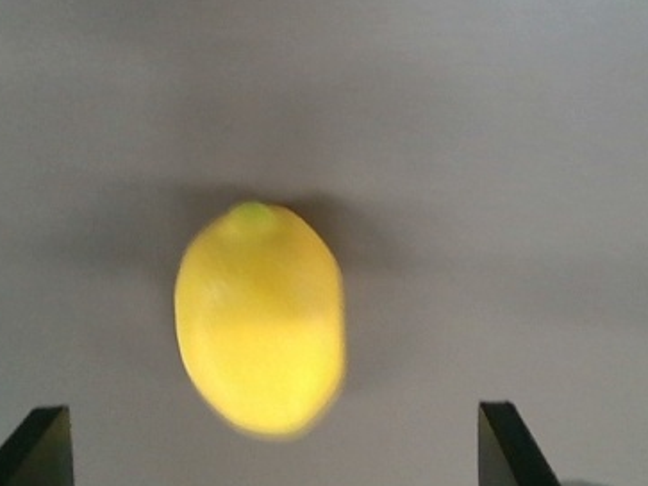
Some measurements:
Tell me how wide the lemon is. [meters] 0.059 metres.
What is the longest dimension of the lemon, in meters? 0.083 metres.
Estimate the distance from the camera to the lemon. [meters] 0.232 metres.
